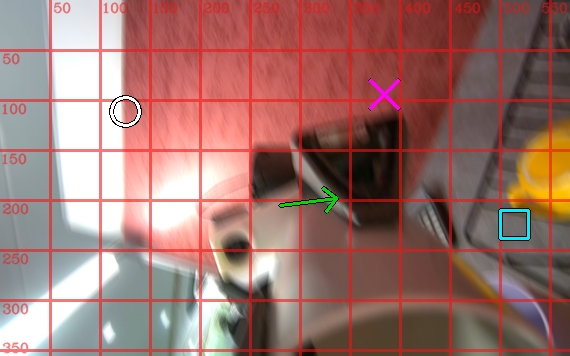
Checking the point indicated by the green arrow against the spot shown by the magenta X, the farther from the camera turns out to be the spot shown by the magenta X.
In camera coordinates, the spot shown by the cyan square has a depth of 386 millimeters.
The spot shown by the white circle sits 702 millimeters from the camera.
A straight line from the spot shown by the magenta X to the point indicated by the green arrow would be 665 millimeters long.
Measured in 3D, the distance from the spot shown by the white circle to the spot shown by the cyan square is 980 millimeters.
